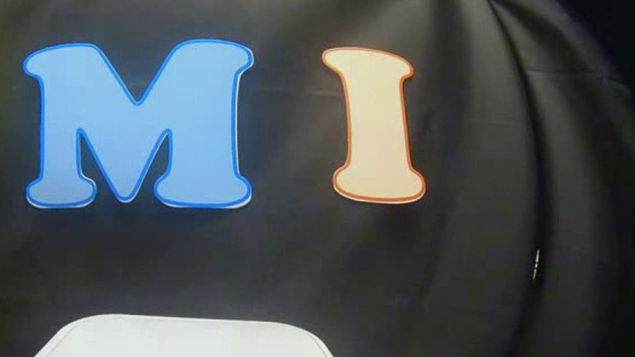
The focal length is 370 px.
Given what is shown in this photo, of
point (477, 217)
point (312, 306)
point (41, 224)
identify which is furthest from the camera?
point (477, 217)

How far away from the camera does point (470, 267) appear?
24.82 inches

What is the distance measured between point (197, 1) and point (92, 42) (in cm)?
17.9

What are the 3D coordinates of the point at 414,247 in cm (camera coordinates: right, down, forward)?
(16.9, 11.9, 59.7)

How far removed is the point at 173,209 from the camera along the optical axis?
1.541 feet

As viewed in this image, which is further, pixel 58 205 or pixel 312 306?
pixel 312 306

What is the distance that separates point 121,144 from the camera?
44.8 cm

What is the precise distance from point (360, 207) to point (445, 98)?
302 millimetres

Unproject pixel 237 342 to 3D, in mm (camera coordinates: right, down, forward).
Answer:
(-50, 126, 219)

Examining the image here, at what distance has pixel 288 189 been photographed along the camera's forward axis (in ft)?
1.736

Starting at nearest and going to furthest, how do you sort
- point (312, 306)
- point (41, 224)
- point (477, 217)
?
point (41, 224)
point (312, 306)
point (477, 217)

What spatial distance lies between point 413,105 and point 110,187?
50.8 centimetres

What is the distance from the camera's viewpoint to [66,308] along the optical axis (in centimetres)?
39.9

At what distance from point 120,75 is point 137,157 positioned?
0.146 metres

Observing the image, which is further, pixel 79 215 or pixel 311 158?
pixel 311 158

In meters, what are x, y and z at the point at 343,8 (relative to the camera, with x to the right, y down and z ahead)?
(0.077, -0.350, 0.596)

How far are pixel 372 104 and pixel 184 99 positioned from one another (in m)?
0.290

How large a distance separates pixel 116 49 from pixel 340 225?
0.449 m

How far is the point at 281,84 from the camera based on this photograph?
537 mm

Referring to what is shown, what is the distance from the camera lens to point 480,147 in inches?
25.98

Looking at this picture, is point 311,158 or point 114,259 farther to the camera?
point 311,158

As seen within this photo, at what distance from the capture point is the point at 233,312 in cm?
49.0

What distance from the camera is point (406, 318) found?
0.587m
